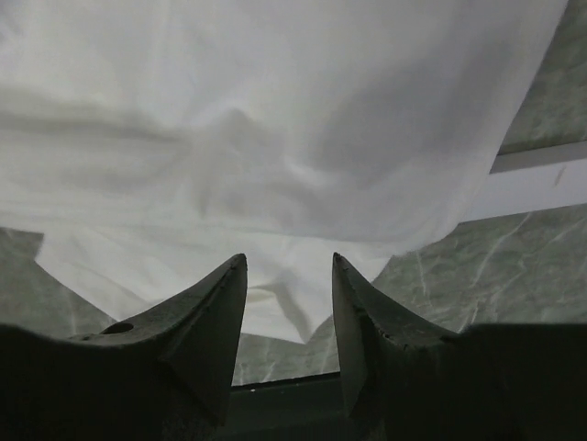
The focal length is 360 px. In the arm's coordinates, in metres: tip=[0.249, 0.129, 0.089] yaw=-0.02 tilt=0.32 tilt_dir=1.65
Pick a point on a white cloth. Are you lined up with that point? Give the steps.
White cloth: pixel (180, 135)
Spot straight below the gripper: (297, 179)
Offset right in the picture ≈ -0.066 m
Offset up in the picture ≈ 0.027 m
Picture right, in the arm's axes = (cos(yaw), sin(yaw)) = (cos(-0.02), sin(-0.02)) = (1.000, -0.020)
Picture up, in the arm's axes = (-sin(yaw), cos(yaw)) = (0.020, 1.000)
Move = offset right · picture right + offset up · picture up = -0.066 · (1.000, -0.020) + 0.027 · (0.020, 1.000) = (-0.065, 0.028) m
Goal = tip + move = (0.249, 0.129) + (-0.065, 0.028) = (0.184, 0.157) m
Distance to move = √((-0.065)² + 0.028²) = 0.071 m
Lined up (within 0.02 m)? 0.071 ≥ 0.02, so no
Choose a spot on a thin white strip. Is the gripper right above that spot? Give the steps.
Thin white strip: pixel (545, 178)
Spot straight below the gripper: (297, 179)
Offset right in the picture ≈ 0.134 m
Offset up in the picture ≈ 0.011 m
Picture right, in the arm's axes = (cos(yaw), sin(yaw)) = (cos(-0.02), sin(-0.02)) = (1.000, -0.020)
Picture up, in the arm's axes = (-sin(yaw), cos(yaw)) = (0.020, 1.000)
Move = offset right · picture right + offset up · picture up = 0.134 · (1.000, -0.020) + 0.011 · (0.020, 1.000) = (0.134, 0.008) m
Goal = tip + move = (0.249, 0.129) + (0.134, 0.008) = (0.383, 0.137) m
Distance to move = √(0.134² + 0.008²) = 0.134 m
Lined up (within 0.02 m)? 0.134 ≥ 0.02, so no
